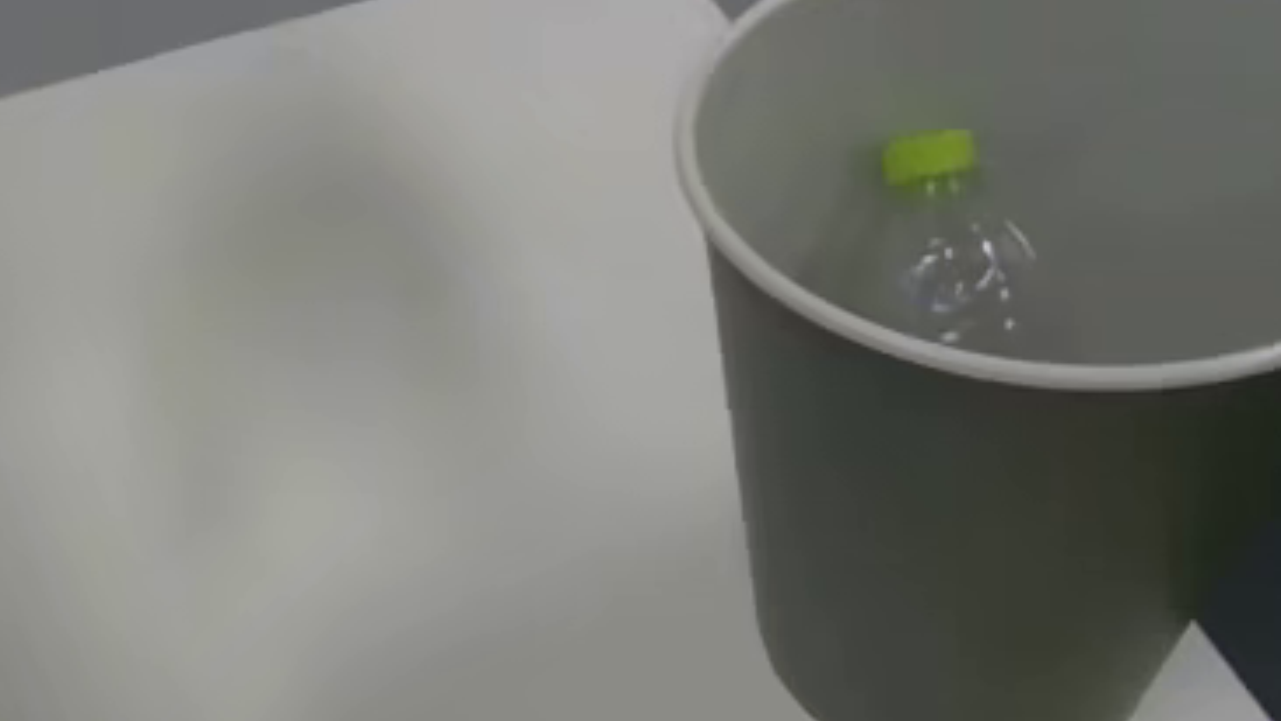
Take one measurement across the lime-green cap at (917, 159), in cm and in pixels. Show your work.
Physical size ≈ 3.1 cm
Endpoints: (883, 167), (975, 147)
Apparent size = sqrt((975 - 883)^2 + (167 - 147)^2) = 94 px
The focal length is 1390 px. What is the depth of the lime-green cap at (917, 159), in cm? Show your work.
Distance from the camera = focal length * physical size / apparent size = 1390 * 3.1 / 94 = 45.8 cm
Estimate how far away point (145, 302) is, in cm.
74.3
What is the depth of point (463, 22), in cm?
89.2
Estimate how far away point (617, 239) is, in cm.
73.2
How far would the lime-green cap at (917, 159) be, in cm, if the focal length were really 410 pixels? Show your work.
Distance from the camera = focal length * physical size / apparent size = 410 * 3.1 / 94 = 13.5 cm
